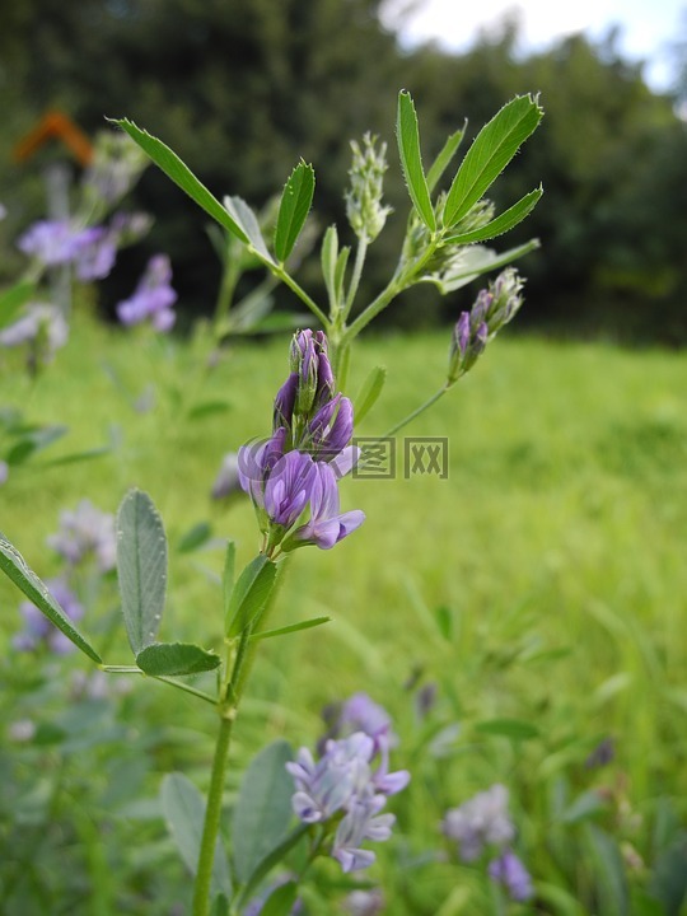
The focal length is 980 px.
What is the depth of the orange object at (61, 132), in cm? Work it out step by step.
Edges: (14, 151), (92, 151)
Real size ≈ 9.6 cm
Size in pixels = 92 - 14 = 78 px
Distance = focal length × real size / size in pixels = 980 × 9.6 / 78 = 120.6 cm
